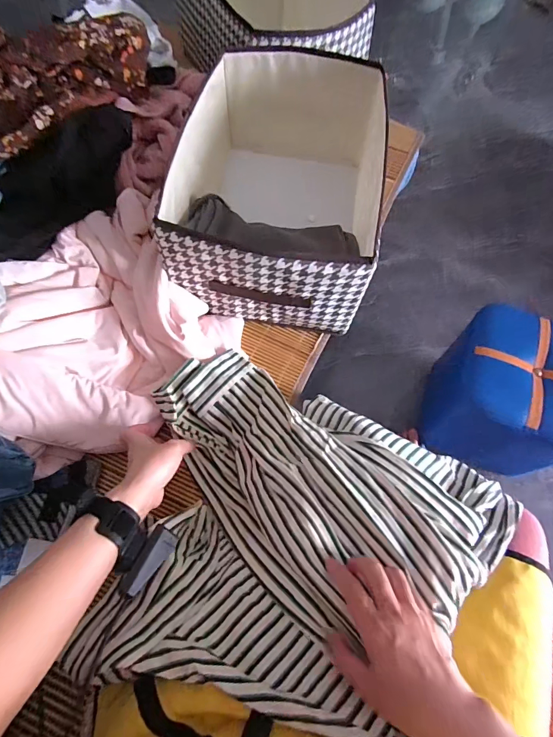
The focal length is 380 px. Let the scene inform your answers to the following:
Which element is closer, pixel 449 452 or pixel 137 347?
pixel 137 347

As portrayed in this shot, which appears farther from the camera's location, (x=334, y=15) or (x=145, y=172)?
(x=334, y=15)

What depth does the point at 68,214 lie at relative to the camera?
588mm

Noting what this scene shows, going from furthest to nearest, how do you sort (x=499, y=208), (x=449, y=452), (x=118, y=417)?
1. (x=499, y=208)
2. (x=449, y=452)
3. (x=118, y=417)

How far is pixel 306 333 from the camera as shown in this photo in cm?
64.7

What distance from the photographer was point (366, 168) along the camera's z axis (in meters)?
0.740

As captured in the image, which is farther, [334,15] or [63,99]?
[334,15]

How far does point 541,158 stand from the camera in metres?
1.371

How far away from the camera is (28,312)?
500 mm

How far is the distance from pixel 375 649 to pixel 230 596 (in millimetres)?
154

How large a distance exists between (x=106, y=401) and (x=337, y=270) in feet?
1.154

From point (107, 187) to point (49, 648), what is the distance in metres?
0.592

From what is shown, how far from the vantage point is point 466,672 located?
39.6 cm

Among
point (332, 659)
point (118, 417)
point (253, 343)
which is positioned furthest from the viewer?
point (253, 343)

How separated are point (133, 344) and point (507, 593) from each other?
562mm

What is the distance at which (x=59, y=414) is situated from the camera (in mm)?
495

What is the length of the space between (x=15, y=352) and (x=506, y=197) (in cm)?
159.2

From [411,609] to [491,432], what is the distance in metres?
0.560

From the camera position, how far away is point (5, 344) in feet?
1.575

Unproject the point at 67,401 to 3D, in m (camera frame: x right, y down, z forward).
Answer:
(-0.277, 0.044, 0.495)

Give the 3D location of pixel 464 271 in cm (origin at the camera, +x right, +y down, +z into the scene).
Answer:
(60.6, -31.3, 124.0)

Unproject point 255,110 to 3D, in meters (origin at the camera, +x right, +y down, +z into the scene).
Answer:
(-0.041, -0.477, 0.704)

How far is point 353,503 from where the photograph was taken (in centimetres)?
42.9
